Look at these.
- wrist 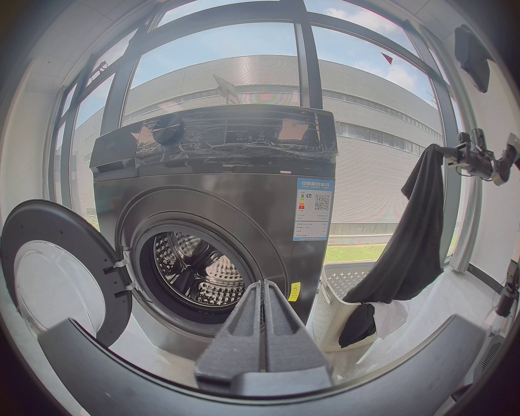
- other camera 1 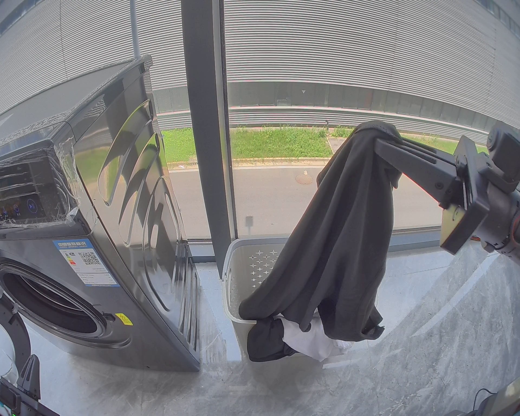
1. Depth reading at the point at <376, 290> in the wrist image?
The camera is separated from the point at <376, 290> in the wrist image by 318mm.
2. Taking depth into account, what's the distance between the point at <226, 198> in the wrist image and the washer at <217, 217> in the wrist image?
From the point at <226, 198> in the wrist image to the washer at <217, 217> in the wrist image it is 39mm.
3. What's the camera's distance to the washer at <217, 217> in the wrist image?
The washer at <217, 217> in the wrist image is at a depth of 243mm.
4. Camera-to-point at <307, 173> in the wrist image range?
From the lens, the point at <307, 173> in the wrist image is about 222mm away.
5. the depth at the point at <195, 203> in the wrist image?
Along the camera's viewing axis, the point at <195, 203> in the wrist image is 238mm out.
